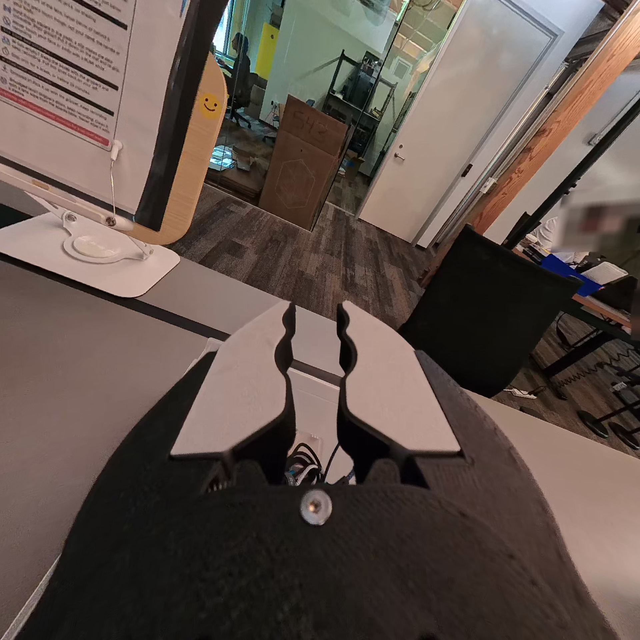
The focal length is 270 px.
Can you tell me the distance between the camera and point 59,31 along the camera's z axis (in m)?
0.28

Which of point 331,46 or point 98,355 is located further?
point 331,46

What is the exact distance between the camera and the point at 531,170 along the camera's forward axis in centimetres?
220.3

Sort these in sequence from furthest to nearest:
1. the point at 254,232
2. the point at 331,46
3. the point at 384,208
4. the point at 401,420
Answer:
the point at 331,46
the point at 384,208
the point at 254,232
the point at 401,420

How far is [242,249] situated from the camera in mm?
2029

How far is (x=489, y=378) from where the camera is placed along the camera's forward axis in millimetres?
876

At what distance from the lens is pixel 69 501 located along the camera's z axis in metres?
0.25

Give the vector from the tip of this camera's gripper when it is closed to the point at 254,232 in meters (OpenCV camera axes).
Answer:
(-0.563, -0.739, 2.155)

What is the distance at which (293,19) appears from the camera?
14.541ft

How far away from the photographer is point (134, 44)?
28.8cm

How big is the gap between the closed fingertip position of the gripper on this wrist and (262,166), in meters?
3.37

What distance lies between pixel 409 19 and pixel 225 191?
2.63 meters

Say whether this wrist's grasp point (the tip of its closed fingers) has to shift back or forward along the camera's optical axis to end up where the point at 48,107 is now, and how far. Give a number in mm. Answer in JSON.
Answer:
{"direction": "forward", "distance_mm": 159}

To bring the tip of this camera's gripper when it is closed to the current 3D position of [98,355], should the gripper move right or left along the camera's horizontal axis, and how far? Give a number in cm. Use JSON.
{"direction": "left", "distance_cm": 28.7}

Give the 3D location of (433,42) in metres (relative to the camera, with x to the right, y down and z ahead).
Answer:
(1.189, -2.911, 2.814)

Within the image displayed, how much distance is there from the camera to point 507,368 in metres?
0.87

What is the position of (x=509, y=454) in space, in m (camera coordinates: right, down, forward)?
(0.044, 0.031, 0.063)

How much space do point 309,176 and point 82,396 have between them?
8.472 feet

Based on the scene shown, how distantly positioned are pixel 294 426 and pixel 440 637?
0.165 feet

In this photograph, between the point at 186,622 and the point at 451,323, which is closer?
the point at 186,622

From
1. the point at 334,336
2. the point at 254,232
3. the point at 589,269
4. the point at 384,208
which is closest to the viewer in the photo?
the point at 334,336

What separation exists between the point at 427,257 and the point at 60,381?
4.18 metres

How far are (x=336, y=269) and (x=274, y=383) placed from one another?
7.930 ft

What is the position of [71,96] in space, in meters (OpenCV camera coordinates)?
(-0.280, -0.252, 0.302)

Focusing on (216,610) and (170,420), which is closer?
(216,610)

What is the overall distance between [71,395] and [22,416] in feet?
0.13

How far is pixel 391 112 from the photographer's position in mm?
3341
